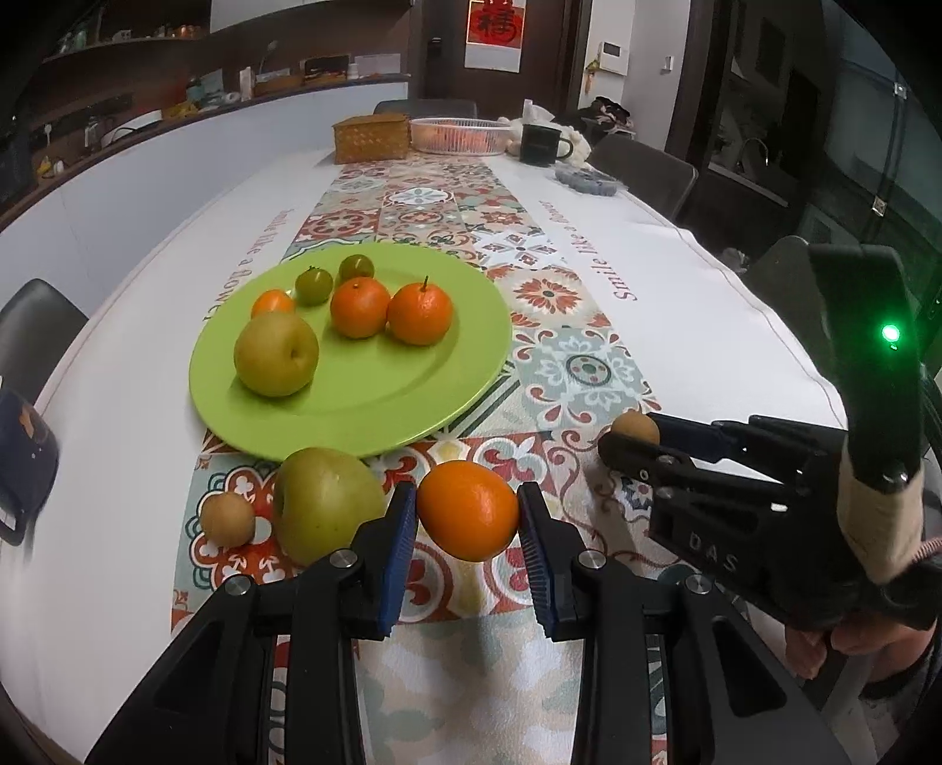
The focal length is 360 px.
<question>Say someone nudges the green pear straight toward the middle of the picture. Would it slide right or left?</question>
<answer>right</answer>
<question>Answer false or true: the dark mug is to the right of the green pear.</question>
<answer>true</answer>
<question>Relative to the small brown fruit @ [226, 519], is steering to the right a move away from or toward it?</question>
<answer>away from</answer>
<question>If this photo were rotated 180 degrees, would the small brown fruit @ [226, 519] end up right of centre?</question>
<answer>yes</answer>
